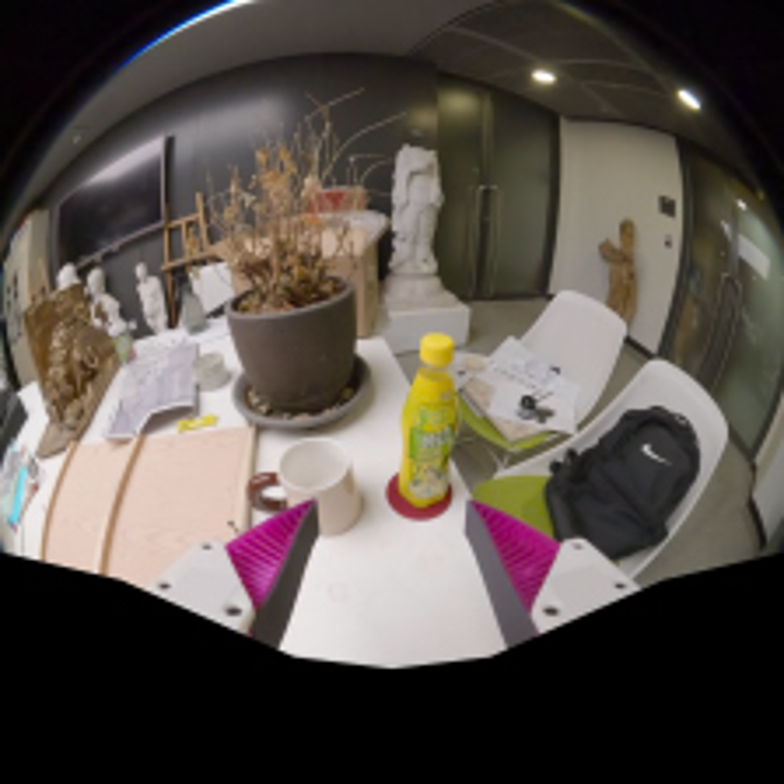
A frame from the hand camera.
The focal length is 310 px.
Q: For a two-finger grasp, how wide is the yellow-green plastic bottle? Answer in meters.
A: 0.053 m
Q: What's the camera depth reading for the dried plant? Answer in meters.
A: 0.419 m
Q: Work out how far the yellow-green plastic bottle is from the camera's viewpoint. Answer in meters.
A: 0.293 m
